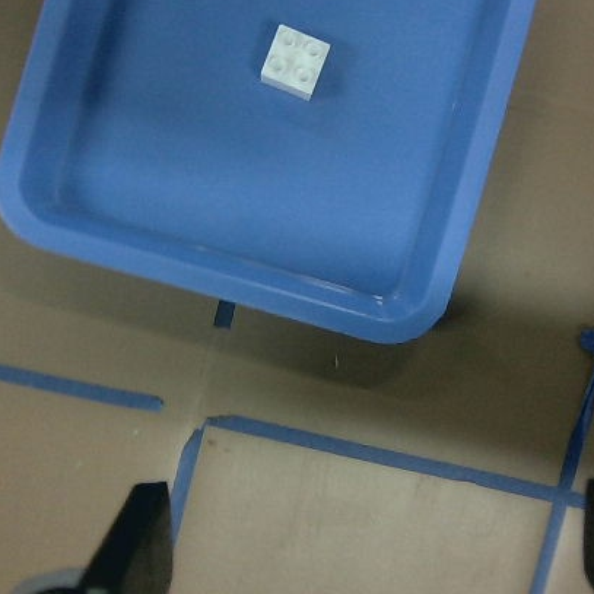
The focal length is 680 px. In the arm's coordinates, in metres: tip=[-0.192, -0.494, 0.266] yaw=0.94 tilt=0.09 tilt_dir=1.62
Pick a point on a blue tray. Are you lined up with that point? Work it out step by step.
Blue tray: pixel (153, 164)
Going straight down, the gripper lands at: (322, 325)
Offset right in the picture ~ -0.100 m
Offset up in the picture ~ 0.096 m
Picture right, in the arm's axes = (cos(yaw), sin(yaw)) = (cos(0.94), sin(0.94)) = (0.590, 0.808)
Picture up, in the arm's axes = (-sin(yaw), cos(yaw)) = (-0.808, 0.590)
Move = offset right * picture right + offset up * picture up = -0.100 * (0.590, 0.808) + 0.096 * (-0.808, 0.590) = (-0.137, -0.024) m
New position = tip + move = (-0.192, -0.494) + (-0.137, -0.024) = (-0.329, -0.518) m
Length of the move = sqrt((-0.137)**2 + (-0.024)**2) = 0.139 m
Lined up (within 0.02 m)? 0.139 >= 0.02, so no
